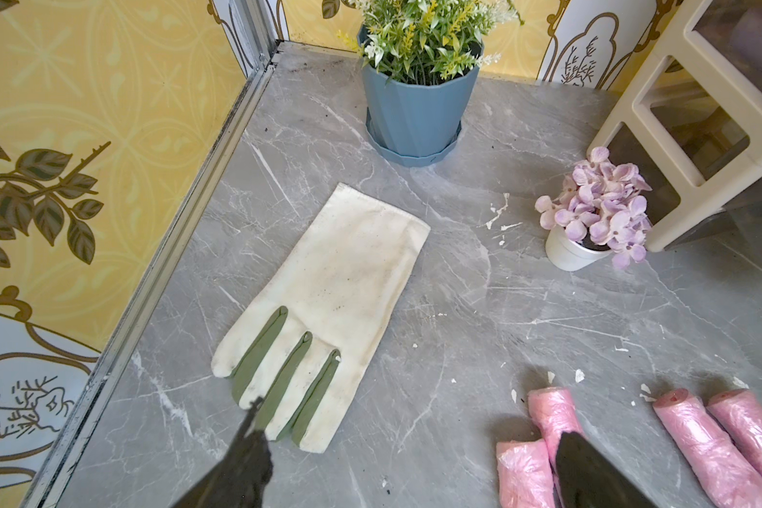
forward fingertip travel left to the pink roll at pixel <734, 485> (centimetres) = 10.1
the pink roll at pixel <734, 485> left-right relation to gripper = right
